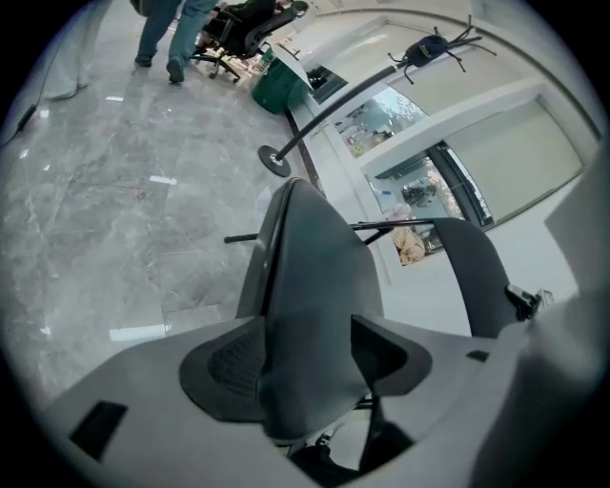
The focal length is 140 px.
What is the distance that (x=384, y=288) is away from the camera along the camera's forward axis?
33.86 inches

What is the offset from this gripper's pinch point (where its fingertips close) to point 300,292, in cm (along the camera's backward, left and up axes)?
(-1.2, 1.4, 1.2)

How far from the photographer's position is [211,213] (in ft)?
1.684

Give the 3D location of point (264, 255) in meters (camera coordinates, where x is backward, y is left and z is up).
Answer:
(-0.136, 0.041, -0.011)

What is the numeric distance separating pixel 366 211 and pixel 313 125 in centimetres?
66.9

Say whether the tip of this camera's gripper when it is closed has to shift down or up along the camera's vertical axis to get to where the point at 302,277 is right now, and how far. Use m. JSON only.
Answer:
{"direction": "up", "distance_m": 0.024}

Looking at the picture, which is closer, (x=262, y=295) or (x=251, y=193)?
(x=262, y=295)

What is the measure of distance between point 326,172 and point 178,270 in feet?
4.071

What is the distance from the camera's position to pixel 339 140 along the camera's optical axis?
1110mm

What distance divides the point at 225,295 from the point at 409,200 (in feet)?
4.761

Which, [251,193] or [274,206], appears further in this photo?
[251,193]

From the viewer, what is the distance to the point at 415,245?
2.587 ft

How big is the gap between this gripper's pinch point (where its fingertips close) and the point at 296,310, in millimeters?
17

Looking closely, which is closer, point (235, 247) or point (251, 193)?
point (235, 247)

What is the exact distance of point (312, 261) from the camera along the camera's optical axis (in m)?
0.140

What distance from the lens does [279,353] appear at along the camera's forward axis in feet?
0.311

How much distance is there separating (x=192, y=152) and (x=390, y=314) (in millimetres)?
1444

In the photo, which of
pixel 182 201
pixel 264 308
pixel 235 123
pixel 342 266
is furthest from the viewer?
pixel 235 123

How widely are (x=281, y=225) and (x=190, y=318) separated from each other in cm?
45.2

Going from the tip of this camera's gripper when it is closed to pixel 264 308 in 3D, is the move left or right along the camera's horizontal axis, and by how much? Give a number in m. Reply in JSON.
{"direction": "left", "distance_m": 0.041}

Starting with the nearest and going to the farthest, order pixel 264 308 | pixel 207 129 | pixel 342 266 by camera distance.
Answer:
pixel 264 308 → pixel 342 266 → pixel 207 129

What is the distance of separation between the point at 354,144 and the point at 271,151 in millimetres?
727

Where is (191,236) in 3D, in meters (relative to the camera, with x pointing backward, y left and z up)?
(-0.429, 0.409, 0.028)

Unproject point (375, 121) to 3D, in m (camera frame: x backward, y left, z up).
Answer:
(-1.303, -0.803, 1.459)

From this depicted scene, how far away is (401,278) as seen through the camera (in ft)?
2.609

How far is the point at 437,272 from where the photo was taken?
0.665 metres

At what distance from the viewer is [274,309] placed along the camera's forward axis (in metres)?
0.104
